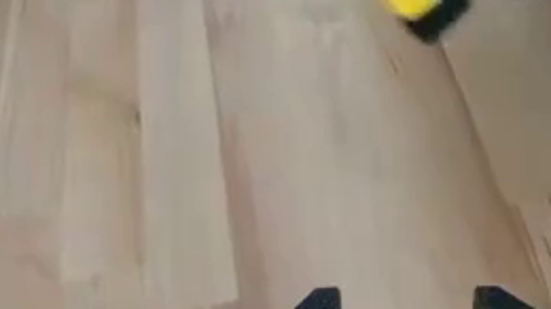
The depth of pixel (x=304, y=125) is 39.0 centimeters.
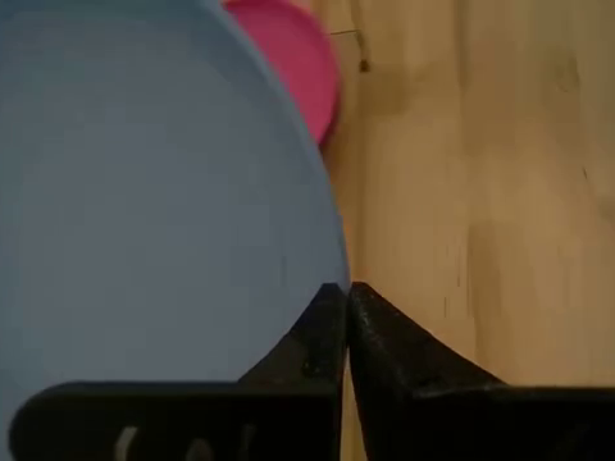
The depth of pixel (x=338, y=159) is 37.4 centimeters.
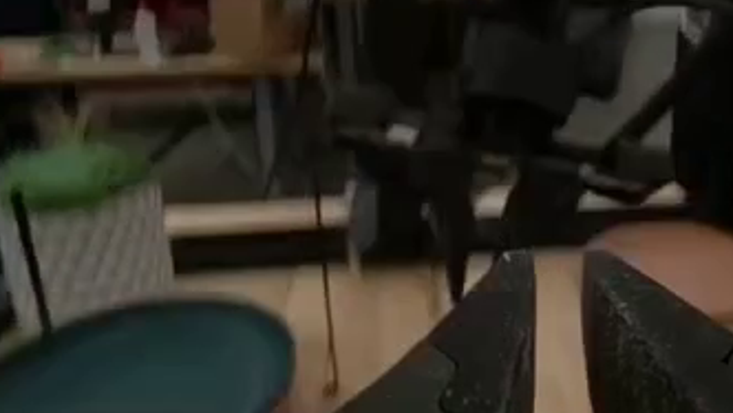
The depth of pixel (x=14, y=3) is 371.7 centimeters.
